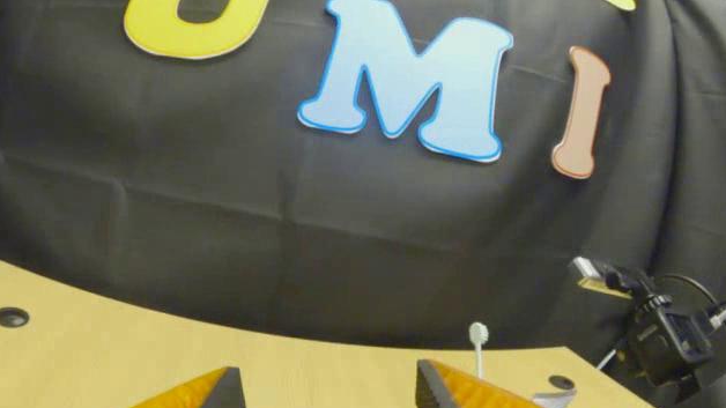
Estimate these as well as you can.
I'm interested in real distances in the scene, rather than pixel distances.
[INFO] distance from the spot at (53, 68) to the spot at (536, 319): 1329 millimetres
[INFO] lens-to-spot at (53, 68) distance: 555 millimetres
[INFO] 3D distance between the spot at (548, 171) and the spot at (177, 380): 826 millimetres
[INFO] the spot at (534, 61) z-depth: 741 millimetres
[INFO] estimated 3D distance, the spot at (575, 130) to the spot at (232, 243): 810 millimetres
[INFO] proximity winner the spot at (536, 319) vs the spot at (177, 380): the spot at (177, 380)
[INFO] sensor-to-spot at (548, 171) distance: 761 millimetres
